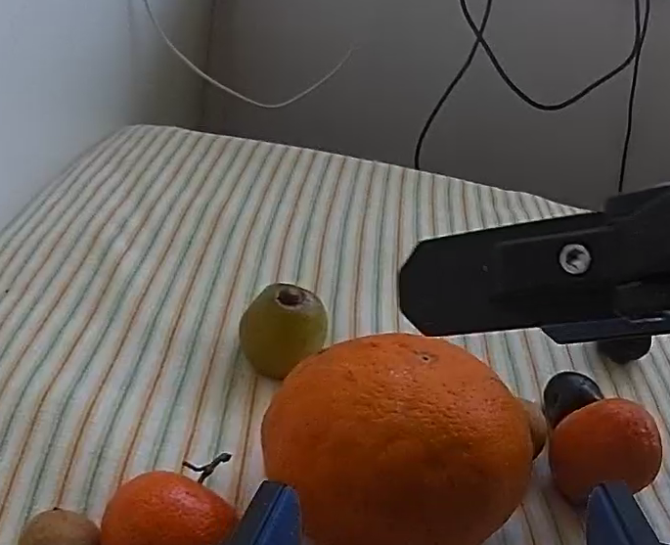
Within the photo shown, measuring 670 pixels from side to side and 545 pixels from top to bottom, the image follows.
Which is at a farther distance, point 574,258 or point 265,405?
point 265,405

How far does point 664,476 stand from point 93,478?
0.671 ft

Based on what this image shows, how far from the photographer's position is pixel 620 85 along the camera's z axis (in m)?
0.502

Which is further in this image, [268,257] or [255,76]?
[255,76]

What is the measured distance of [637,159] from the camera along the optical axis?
54.4 centimetres

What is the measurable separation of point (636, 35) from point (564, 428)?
1.450ft

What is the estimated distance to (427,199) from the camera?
0.347 m

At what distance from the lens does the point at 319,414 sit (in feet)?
0.458

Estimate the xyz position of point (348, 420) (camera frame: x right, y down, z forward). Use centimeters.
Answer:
(0.3, 3.4, 13.6)

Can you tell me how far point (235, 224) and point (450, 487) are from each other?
0.198m

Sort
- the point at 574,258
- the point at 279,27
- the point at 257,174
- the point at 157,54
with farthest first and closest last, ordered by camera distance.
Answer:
the point at 279,27 → the point at 157,54 → the point at 257,174 → the point at 574,258

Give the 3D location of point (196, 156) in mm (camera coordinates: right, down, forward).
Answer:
(-85, -70, 353)

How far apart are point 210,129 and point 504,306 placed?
1.717 feet

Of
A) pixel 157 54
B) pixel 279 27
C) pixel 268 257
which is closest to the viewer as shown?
pixel 268 257

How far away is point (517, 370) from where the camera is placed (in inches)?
9.33

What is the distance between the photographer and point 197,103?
0.543 metres

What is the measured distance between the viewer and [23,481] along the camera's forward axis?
16.4 centimetres

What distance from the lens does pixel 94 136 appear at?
1.168ft

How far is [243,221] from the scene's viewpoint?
30.1cm

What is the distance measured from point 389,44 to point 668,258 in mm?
489

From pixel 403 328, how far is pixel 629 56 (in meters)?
0.400

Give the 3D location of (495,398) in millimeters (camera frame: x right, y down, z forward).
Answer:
(41, 32, 147)

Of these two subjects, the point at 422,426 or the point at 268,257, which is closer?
the point at 422,426
